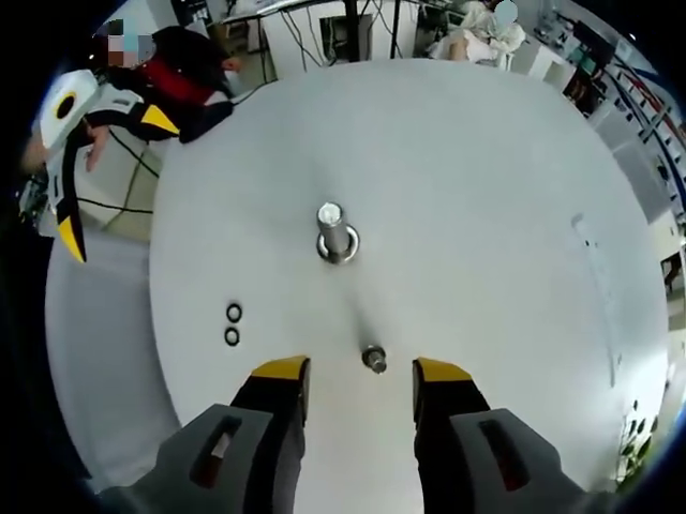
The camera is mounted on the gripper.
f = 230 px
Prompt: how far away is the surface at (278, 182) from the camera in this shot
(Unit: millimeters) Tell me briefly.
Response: From where the picture was taken, the surface at (278, 182) is about 236mm away.

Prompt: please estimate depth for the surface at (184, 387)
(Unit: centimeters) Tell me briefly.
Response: The surface at (184, 387) is at a depth of 17.3cm.

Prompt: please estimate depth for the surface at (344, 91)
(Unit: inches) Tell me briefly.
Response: The distance between the lens and the surface at (344, 91) is 11.3in.

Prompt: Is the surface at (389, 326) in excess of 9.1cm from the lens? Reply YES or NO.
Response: YES.

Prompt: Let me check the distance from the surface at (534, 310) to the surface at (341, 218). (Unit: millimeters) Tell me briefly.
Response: The estimated distance from the surface at (341, 218) to the surface at (534, 310) is 219mm.

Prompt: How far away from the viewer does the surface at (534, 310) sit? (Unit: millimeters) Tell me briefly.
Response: The depth of the surface at (534, 310) is 181mm.

